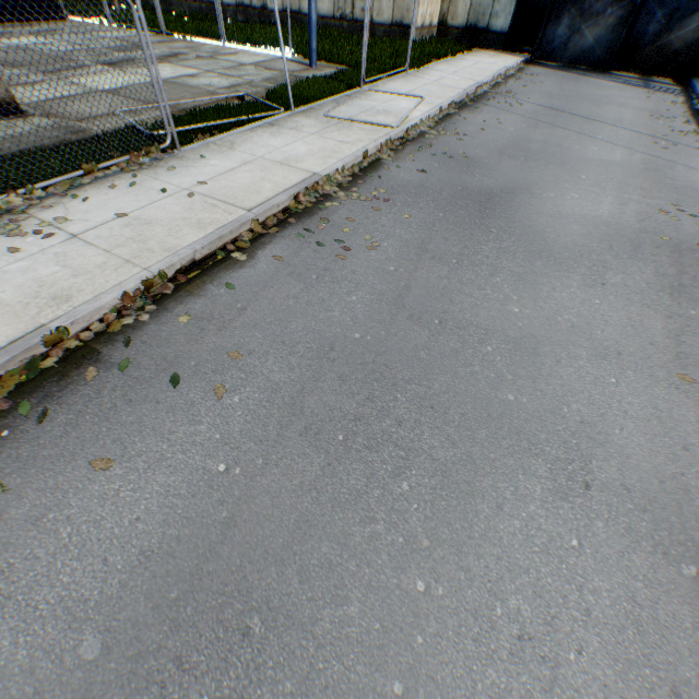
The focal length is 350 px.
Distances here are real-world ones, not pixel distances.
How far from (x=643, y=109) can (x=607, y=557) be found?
54.9ft

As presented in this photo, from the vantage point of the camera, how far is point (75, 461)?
9.20 ft

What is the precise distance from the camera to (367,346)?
12.6 feet

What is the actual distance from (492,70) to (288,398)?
1885 centimetres

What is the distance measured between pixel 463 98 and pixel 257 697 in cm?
1528

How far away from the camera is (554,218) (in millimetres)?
6215

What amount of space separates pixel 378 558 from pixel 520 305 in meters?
3.49

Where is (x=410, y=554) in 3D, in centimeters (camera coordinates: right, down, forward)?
(43, 145, 248)

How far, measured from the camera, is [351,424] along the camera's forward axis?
3166 millimetres

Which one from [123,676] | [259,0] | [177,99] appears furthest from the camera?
[259,0]

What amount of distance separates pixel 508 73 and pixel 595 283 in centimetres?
1665

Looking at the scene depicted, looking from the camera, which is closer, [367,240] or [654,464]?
[654,464]

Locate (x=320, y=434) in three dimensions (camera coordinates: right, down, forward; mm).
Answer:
(-255, 747, 3084)

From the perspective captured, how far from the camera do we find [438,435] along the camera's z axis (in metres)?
3.14

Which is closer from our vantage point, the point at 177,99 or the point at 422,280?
the point at 422,280

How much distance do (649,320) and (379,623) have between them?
15.4ft

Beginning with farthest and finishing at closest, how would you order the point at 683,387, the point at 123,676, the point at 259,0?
the point at 259,0 > the point at 683,387 > the point at 123,676

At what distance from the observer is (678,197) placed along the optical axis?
721 centimetres

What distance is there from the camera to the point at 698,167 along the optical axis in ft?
28.0

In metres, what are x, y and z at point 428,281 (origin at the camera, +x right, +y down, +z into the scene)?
(1.07, -0.92, 4.73)

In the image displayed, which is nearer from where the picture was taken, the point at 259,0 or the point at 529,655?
the point at 529,655

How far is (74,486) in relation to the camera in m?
2.67

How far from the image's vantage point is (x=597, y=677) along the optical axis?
6.84 ft
